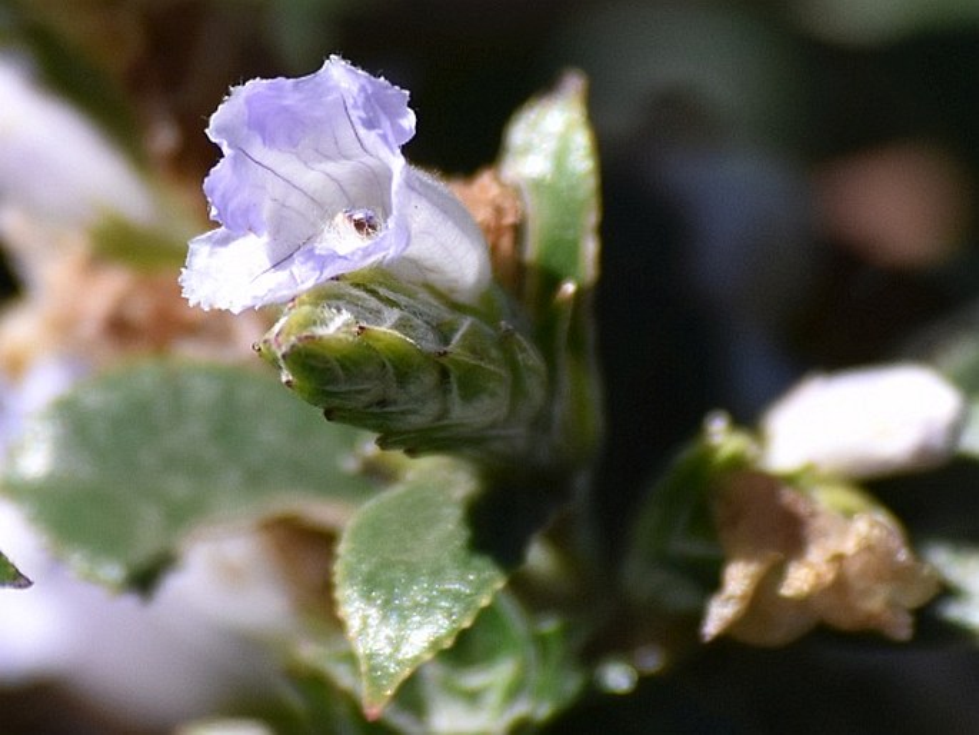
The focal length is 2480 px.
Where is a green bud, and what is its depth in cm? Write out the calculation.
Pixel: (410, 365)
Endpoints: (276, 325), (542, 405)
Size in the image = sqrt((542 - 276)**2 + (405 - 325)**2) = 278 px
Actual size ~ 2.0 cm
Depth = focal length * actual size / size in the image = 2480 * 2.0 / 278 = 17.8 cm
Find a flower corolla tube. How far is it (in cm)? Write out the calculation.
Pixel: (323, 196)
Endpoints: (206, 182), (472, 219)
Size in the image = sqrt((472 - 206)**2 + (219 - 182)**2) = 269 px
Actual size ~ 1.9 cm
Depth = focal length * actual size / size in the image = 2480 * 1.9 / 269 = 17.5 cm
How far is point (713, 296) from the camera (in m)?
0.258
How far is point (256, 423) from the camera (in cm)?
22.1
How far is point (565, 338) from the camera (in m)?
0.192
